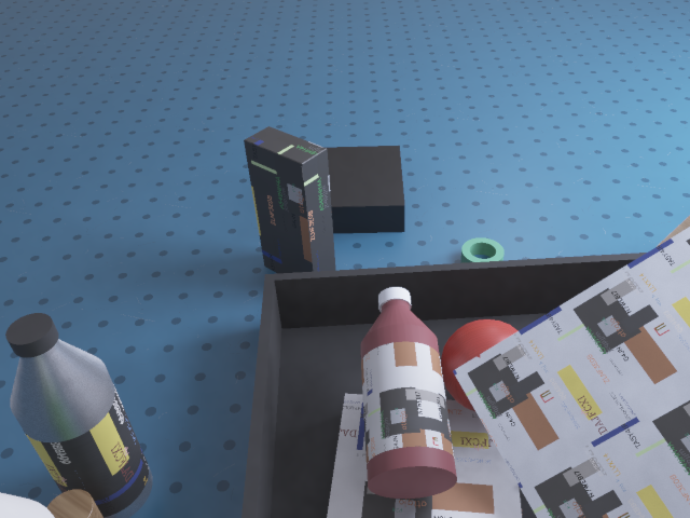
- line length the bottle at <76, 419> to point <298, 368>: 25 centimetres
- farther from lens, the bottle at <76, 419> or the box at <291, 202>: the box
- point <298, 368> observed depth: 66 centimetres
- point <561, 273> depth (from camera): 66 centimetres
